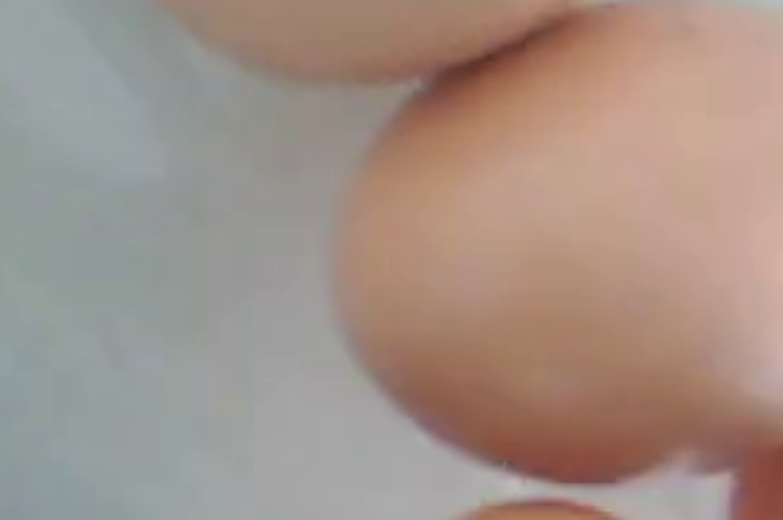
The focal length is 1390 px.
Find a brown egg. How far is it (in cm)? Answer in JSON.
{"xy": [637, 247], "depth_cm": 10.0}
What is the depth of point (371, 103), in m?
0.144
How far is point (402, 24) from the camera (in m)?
0.103
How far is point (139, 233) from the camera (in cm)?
13.3
